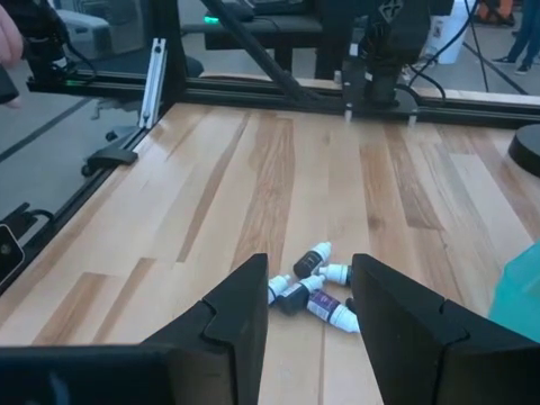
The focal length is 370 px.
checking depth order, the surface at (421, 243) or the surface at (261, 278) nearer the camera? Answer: The surface at (261, 278).
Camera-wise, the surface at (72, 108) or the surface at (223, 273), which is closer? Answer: The surface at (223, 273).
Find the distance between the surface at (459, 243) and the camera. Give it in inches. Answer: About 14.8in.
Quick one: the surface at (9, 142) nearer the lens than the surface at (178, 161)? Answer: No.
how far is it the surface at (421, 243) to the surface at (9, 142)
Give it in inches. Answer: About 101.1in.
